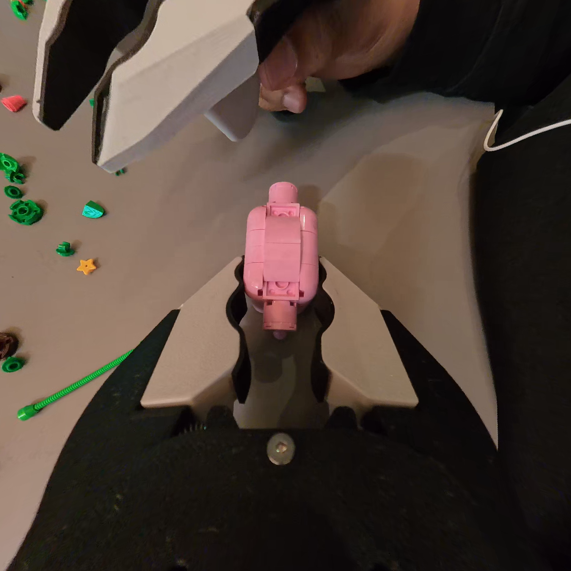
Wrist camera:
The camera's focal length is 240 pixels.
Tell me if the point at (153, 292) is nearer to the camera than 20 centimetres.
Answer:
yes
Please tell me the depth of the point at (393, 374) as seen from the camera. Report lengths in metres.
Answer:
approx. 0.070 metres
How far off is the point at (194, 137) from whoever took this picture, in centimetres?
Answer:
approx. 17.8 centimetres
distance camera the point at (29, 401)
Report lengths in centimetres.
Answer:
approx. 12.9 centimetres
